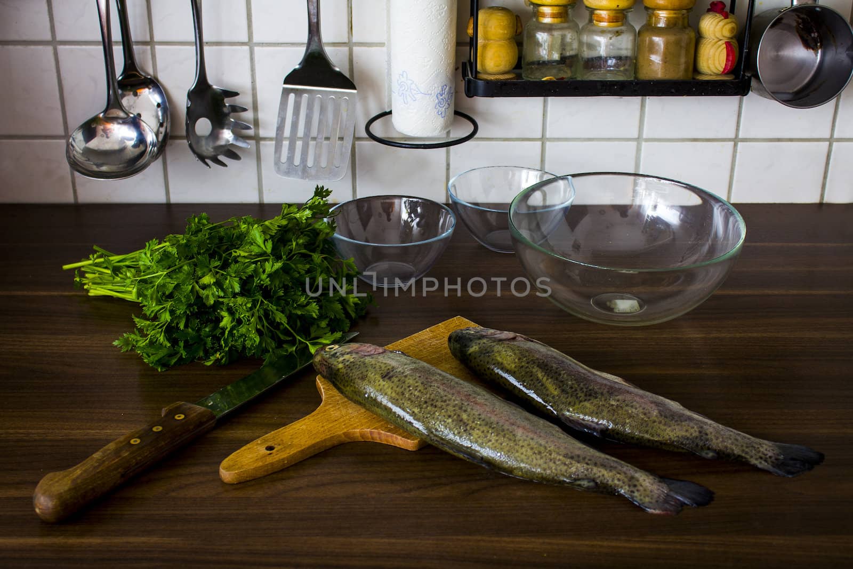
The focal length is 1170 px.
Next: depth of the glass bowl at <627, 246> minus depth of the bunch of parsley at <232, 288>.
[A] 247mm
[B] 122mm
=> [A] 247mm
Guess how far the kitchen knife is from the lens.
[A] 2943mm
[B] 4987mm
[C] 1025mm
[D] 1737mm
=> [C] 1025mm
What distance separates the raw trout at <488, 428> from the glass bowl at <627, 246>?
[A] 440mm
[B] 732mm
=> [A] 440mm
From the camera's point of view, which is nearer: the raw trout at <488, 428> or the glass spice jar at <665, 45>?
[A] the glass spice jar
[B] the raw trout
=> [B] the raw trout
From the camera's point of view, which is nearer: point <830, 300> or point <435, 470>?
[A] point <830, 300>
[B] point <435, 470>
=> [B] point <435, 470>
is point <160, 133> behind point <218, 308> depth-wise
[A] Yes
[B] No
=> [A] Yes
